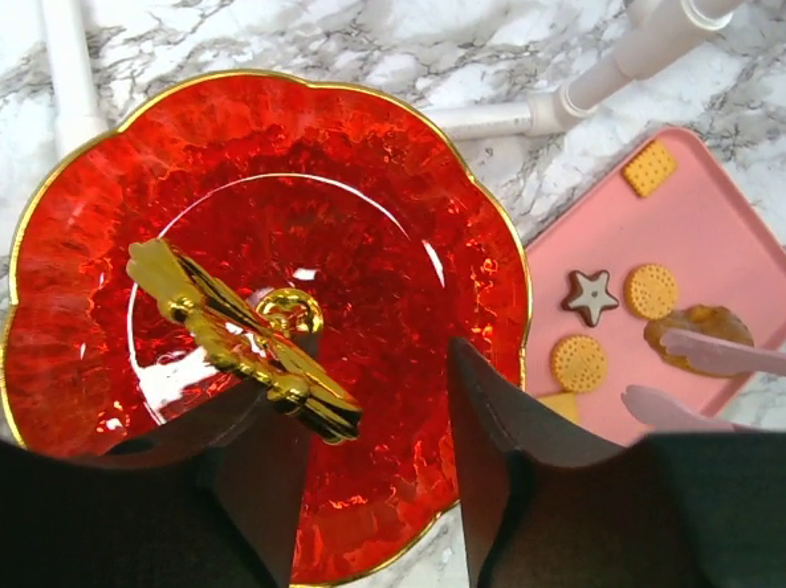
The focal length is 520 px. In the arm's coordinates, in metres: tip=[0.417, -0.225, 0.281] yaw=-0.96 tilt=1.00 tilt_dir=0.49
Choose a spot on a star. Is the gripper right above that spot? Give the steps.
Star: at (590, 298)
Going straight down, the gripper lands at: (332, 344)
Offset right in the picture ≈ 0.212 m
Offset up in the picture ≈ 0.037 m
Picture right, in the arm's axes = (cos(yaw), sin(yaw)) = (cos(-0.96), sin(-0.96)) = (0.574, -0.819)
Picture up, in the arm's axes = (-sin(yaw), cos(yaw)) = (0.819, 0.574)
Move = offset right · picture right + offset up · picture up = 0.212 · (0.574, -0.819) + 0.037 · (0.819, 0.574) = (0.152, -0.152) m
Goal = tip + move = (0.417, -0.225) + (0.152, -0.152) = (0.569, -0.377) m
Distance to move = √(0.152² + (-0.152)²) = 0.215 m
Lined up (within 0.02 m)? 0.215 ≥ 0.02, so no
